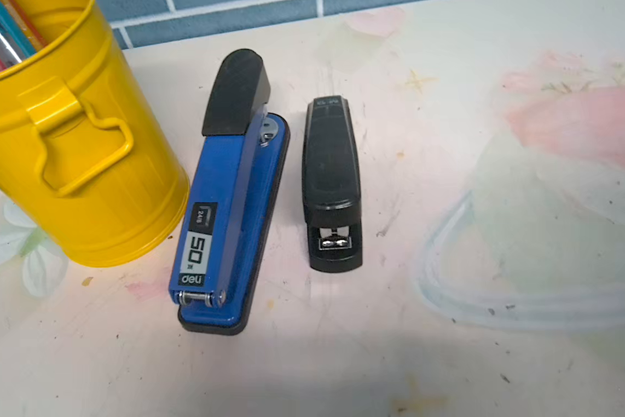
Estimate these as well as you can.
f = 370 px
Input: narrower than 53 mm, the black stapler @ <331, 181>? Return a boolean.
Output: True
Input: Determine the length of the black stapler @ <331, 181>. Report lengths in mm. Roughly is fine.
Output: I make the black stapler @ <331, 181> about 106 mm.
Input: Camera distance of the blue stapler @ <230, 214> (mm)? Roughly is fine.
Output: Its depth is about 176 mm.
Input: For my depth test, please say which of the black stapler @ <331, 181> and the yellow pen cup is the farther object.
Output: The black stapler, it's more distant.
